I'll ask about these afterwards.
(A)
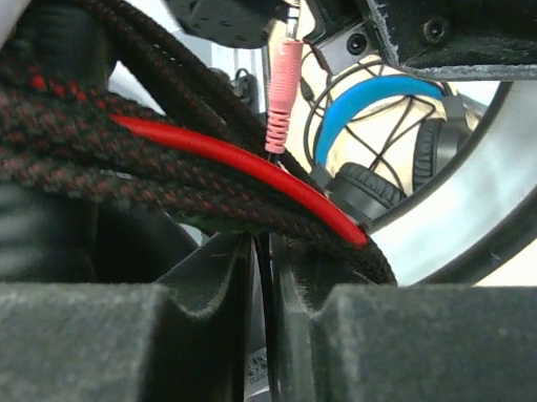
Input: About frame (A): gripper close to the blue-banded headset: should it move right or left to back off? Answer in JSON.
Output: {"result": "left"}
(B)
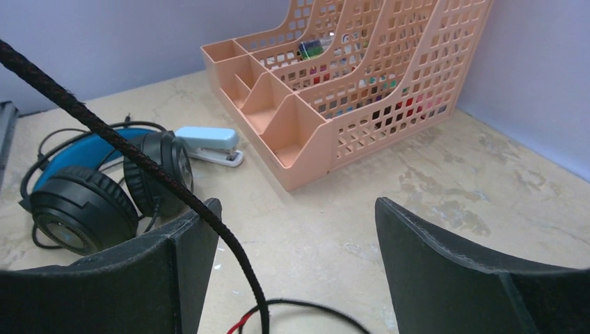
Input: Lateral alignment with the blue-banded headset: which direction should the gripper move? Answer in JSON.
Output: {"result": "left"}
